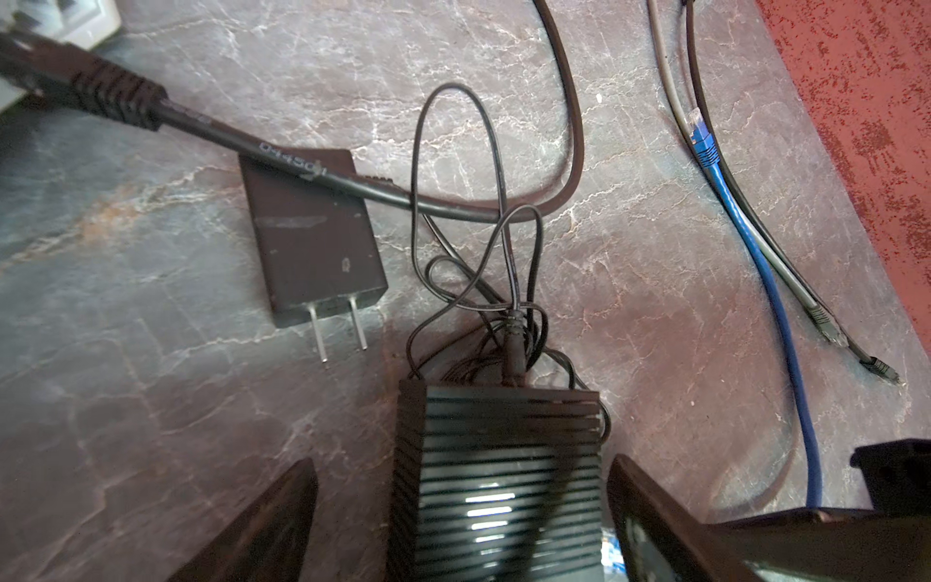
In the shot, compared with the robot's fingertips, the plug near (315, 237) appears higher.
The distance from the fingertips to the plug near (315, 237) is 0.080m.
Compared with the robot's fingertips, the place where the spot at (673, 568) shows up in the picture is lower.
